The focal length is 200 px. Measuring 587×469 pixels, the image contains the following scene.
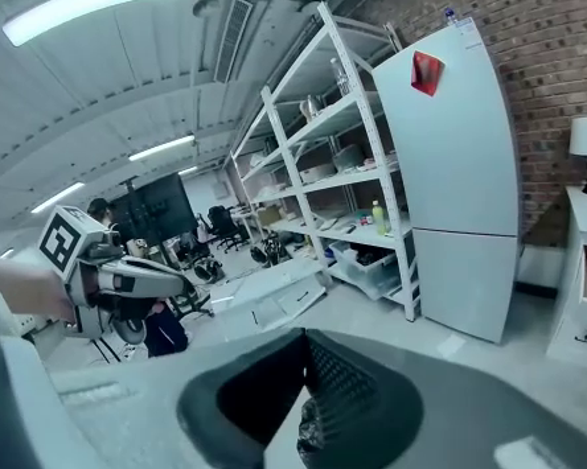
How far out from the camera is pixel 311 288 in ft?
5.847

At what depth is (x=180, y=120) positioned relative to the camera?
10.356ft

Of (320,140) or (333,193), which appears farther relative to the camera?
(333,193)

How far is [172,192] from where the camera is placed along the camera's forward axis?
216.5 centimetres

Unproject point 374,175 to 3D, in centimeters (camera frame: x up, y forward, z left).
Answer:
(32.1, 100.1, -43.5)

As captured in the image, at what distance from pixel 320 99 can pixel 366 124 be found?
121.2 cm

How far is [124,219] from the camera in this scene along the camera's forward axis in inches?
78.60

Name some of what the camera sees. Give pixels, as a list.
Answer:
- ceiling tube (103,4)

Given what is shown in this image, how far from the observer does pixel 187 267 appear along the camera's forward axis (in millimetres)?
4705

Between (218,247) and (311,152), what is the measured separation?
166.11 inches

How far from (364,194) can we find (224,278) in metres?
2.599

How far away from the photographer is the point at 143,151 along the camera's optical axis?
290.0cm

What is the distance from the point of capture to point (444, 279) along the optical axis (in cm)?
90.9

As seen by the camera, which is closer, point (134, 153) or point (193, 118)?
point (134, 153)

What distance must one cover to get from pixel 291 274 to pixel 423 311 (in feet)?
3.685

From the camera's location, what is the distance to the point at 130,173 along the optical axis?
414.7cm

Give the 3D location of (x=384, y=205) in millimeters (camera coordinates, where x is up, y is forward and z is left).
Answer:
(280, 1800, -868)
